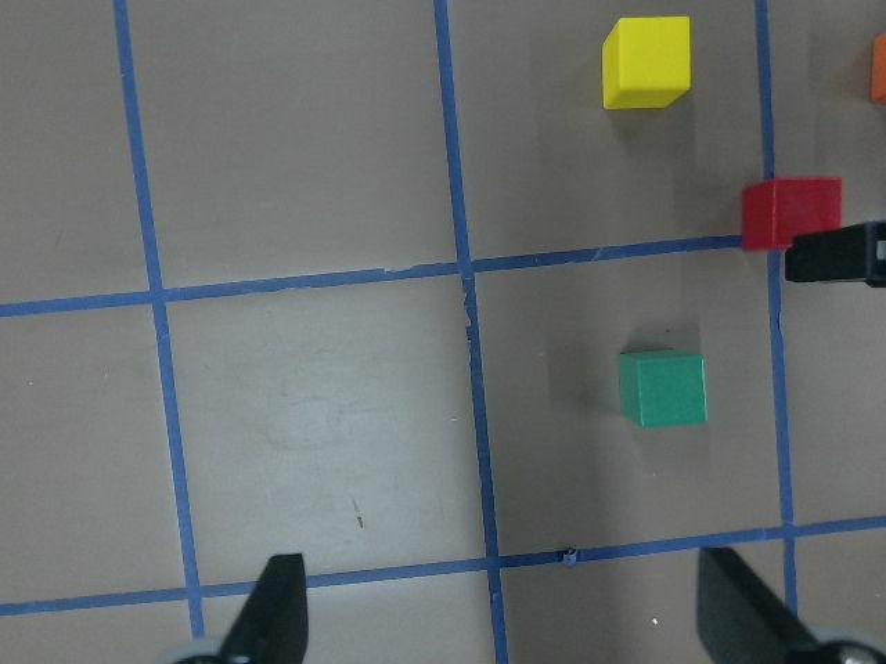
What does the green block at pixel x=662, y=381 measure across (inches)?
approximately 2.4 inches
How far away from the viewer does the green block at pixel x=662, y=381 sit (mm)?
approximately 455 millimetres
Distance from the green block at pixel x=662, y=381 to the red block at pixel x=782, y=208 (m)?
approximately 0.147 metres
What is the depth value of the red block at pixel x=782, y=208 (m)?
approximately 0.448 metres
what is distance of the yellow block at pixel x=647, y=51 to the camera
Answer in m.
approximately 0.437 metres
